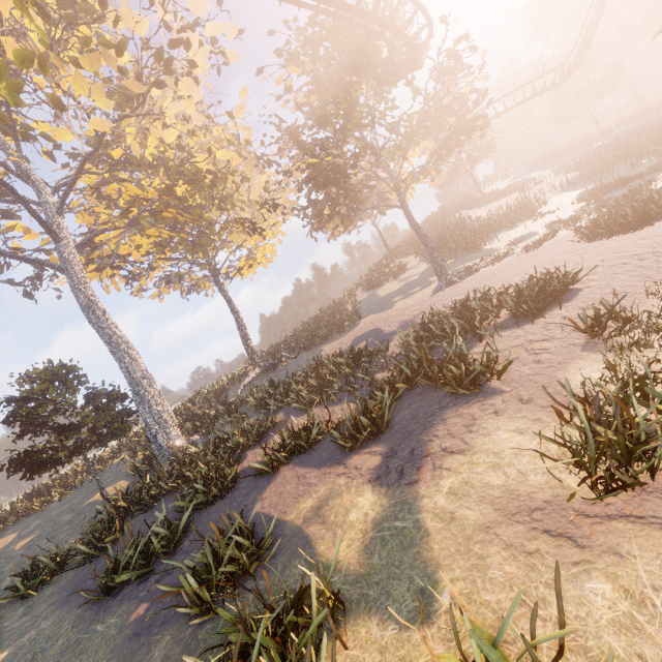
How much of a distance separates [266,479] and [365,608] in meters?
5.82

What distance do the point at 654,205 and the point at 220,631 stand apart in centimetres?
2105

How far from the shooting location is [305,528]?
690 cm

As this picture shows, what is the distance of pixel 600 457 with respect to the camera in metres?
4.77

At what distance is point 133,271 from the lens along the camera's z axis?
23.5 metres

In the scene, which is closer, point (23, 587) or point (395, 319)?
point (23, 587)

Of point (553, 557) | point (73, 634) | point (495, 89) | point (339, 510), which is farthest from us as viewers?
point (495, 89)

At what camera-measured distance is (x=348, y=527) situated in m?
6.30

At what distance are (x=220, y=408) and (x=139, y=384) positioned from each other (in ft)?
17.0

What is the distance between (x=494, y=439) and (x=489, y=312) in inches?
308

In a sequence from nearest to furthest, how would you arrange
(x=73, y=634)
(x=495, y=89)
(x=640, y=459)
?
(x=640, y=459)
(x=73, y=634)
(x=495, y=89)

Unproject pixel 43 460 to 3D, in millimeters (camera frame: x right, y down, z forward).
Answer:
(-10867, 4915, 12531)

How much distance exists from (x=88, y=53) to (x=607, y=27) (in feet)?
223

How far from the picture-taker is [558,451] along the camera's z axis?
229 inches

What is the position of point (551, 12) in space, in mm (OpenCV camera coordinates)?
(35215, -50719, 52781)

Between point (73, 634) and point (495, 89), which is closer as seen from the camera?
point (73, 634)

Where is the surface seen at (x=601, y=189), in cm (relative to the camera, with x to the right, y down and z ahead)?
(1965, -1026, 2405)

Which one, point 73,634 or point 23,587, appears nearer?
point 73,634

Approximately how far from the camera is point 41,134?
54.5ft

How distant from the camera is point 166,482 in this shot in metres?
13.0

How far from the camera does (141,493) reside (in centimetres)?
1227

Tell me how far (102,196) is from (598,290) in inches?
1097

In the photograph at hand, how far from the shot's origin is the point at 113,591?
26.8 feet
